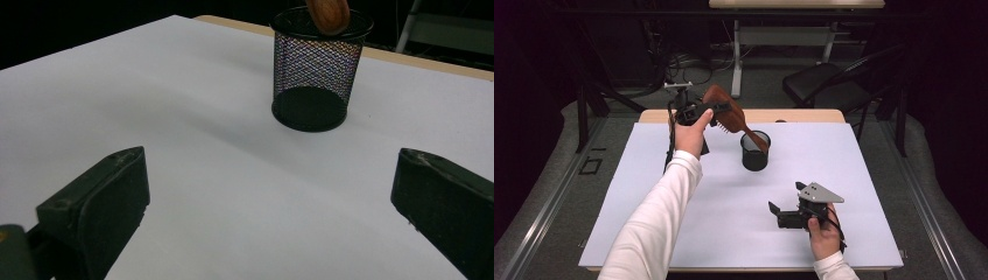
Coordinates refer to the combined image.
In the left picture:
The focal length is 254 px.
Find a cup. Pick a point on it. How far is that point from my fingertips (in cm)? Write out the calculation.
Where the fingertips would meet: pixel (266, 154), depth ≈ 11.2 cm
Cup: pixel (315, 70), depth ≈ 21.7 cm
Ahead = object depth - fingertip depth = 21.7 - 11.2 = 10.5 cm
Right of the fingertips ≈ 5.0 cm
Down from the fingertips ≈ -6.6 cm
Distance = sqrt(ahead^2 + right^2 + down^2) = sqrt(10.5^2 + 5.0^2 + (-6.6)^2) = 13.4 cm
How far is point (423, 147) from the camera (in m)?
0.234
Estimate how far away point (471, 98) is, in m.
0.290
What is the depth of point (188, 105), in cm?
30.5
